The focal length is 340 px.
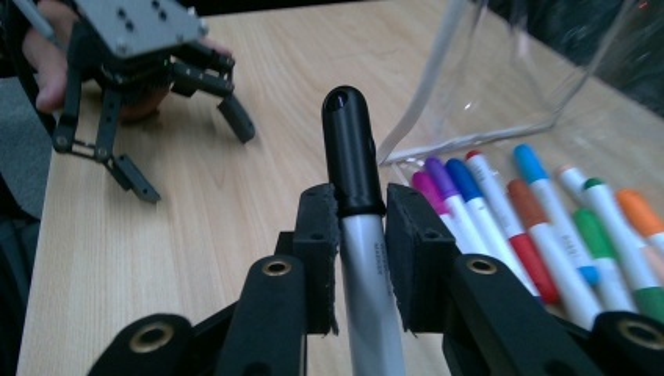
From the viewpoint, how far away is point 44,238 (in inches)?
9.13

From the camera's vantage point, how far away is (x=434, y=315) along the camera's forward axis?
0.257ft

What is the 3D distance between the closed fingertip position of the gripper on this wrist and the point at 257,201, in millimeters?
167

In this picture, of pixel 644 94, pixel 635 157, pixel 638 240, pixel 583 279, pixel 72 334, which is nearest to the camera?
pixel 72 334

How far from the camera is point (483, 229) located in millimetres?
246

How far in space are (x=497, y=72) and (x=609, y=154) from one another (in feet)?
0.517

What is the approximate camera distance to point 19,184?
1078 millimetres

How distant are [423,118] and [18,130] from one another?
152.7 centimetres

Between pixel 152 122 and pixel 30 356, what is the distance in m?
0.202

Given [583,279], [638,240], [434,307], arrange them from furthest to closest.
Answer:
[638,240] > [583,279] > [434,307]

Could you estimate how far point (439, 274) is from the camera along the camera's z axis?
75mm

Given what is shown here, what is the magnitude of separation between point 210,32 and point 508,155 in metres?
0.388

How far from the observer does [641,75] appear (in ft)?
1.247

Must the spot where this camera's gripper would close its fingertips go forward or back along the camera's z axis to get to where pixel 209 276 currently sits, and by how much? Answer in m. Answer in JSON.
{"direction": "forward", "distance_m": 0.110}

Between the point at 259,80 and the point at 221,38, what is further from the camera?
the point at 221,38

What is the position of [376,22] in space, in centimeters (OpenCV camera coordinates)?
(6.6, -24.1, 49.0)

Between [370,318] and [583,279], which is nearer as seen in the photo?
[370,318]

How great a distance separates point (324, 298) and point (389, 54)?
41.7 centimetres

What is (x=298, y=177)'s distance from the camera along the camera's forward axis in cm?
28.5

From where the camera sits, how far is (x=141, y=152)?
0.291m

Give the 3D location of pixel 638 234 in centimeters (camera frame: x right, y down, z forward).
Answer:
(23.9, 3.5, 26.3)

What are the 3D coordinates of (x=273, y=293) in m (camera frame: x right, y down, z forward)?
(-0.010, 0.019, 0.062)

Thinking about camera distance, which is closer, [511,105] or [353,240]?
[353,240]

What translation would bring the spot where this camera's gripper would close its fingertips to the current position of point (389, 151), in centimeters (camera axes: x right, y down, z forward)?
(4.0, -4.0, 17.4)

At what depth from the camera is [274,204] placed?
0.265 m

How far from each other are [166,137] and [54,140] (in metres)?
0.097

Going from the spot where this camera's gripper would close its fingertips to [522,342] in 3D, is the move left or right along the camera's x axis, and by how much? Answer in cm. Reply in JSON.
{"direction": "right", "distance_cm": 1.9}
